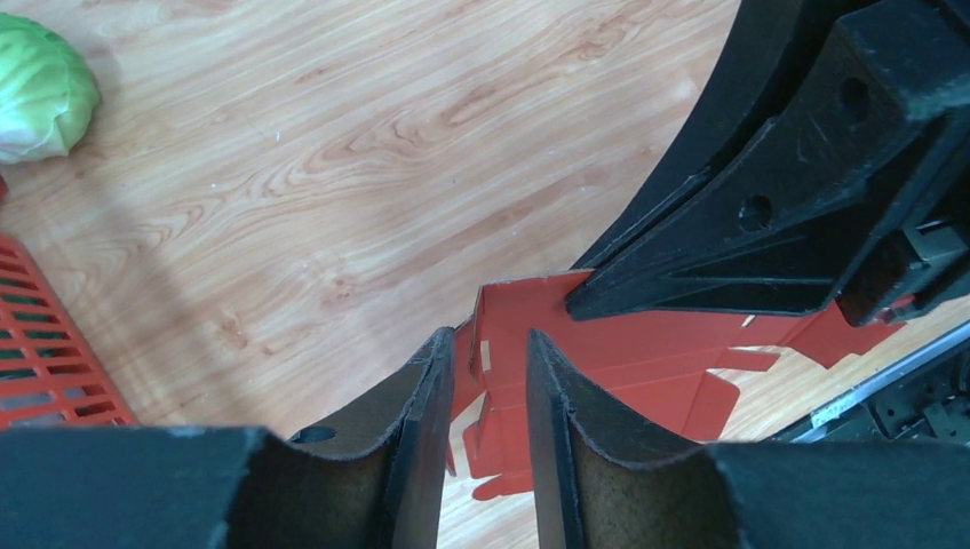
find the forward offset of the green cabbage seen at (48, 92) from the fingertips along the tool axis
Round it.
9 inches.
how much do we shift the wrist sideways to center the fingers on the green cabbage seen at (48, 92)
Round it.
12 inches left.
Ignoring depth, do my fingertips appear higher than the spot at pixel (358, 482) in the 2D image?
Yes.
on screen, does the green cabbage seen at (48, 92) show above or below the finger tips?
Above.
